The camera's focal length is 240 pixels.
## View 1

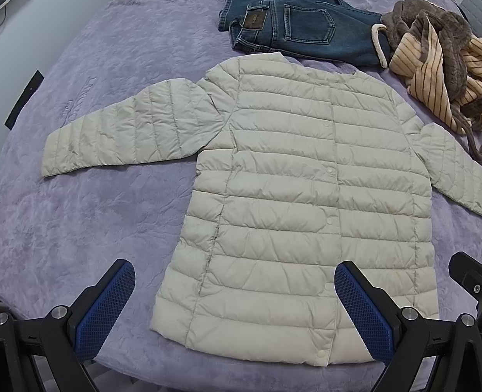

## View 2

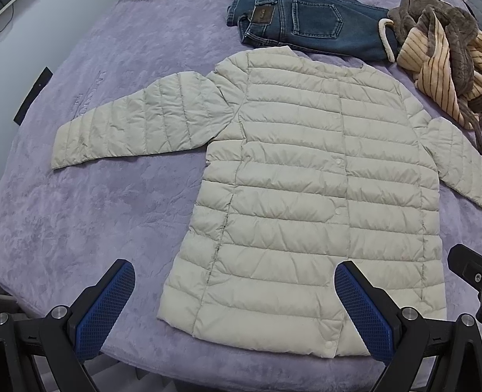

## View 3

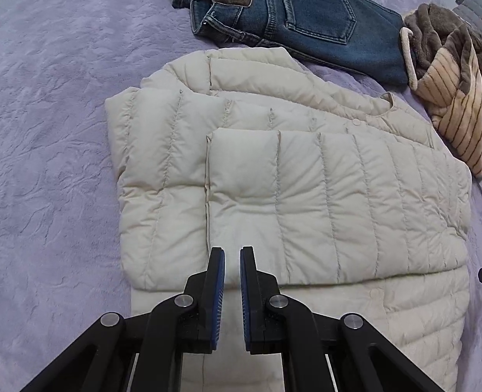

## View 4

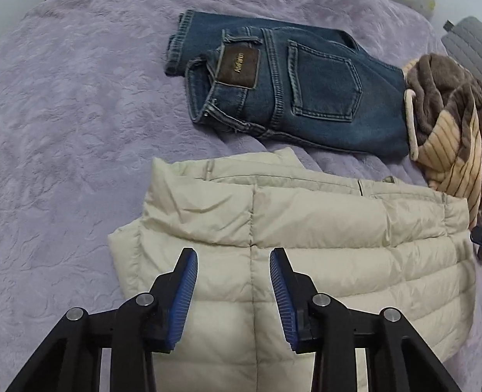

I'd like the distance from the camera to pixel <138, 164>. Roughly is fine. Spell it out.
Two hundred forty millimetres.
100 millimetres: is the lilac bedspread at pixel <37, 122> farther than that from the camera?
Yes.
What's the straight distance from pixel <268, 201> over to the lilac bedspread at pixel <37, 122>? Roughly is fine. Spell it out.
Three hundred eighteen millimetres.
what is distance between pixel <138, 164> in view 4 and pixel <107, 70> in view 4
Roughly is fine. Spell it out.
One hundred ninety-seven millimetres.
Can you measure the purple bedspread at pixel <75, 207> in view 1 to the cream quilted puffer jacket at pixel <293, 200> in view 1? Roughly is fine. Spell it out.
Three hundred eighty-three millimetres.
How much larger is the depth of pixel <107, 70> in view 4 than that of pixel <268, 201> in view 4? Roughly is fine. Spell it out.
One hundred four millimetres.
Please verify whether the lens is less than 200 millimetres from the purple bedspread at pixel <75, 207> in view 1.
No.
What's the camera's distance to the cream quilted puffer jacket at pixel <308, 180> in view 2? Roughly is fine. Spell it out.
Three hundred thirty-five millimetres.
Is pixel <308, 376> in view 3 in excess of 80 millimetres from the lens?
No.
